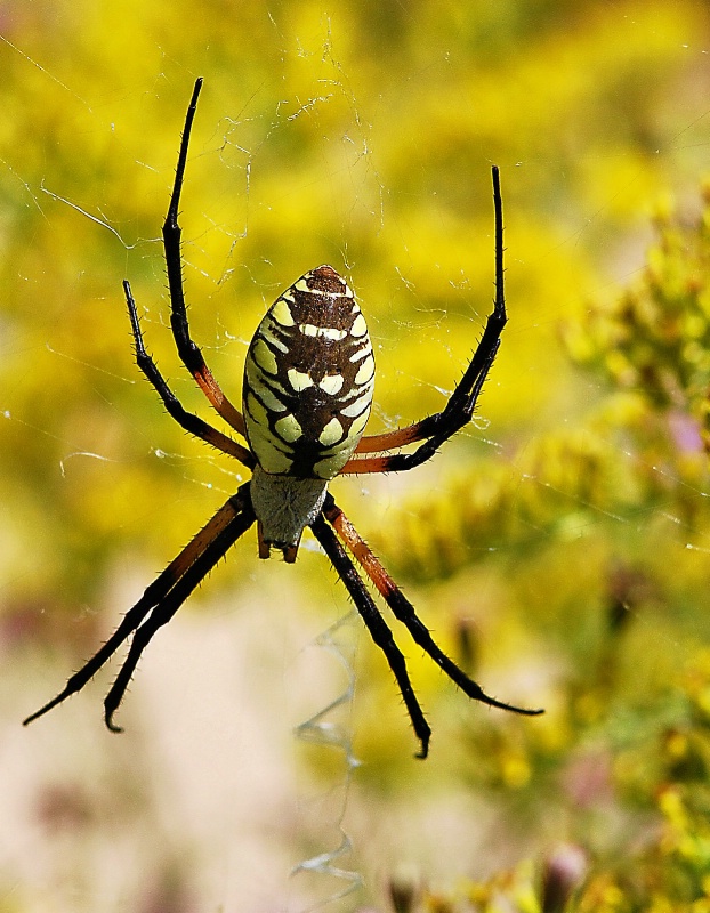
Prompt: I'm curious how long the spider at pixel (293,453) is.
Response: 5.6 cm.

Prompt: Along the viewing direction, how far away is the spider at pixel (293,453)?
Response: 12.0 cm.

